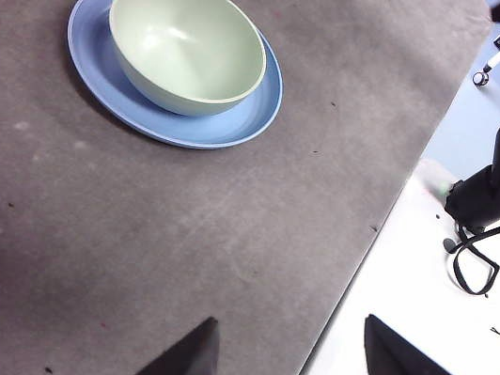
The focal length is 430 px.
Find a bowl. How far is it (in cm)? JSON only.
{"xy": [190, 54], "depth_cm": 43.9}
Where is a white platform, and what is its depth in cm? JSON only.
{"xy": [403, 286], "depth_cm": 44.8}
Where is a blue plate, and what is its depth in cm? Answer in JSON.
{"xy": [242, 122], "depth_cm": 43.0}
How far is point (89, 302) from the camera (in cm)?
31.0
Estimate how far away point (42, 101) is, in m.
0.353
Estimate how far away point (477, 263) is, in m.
0.512
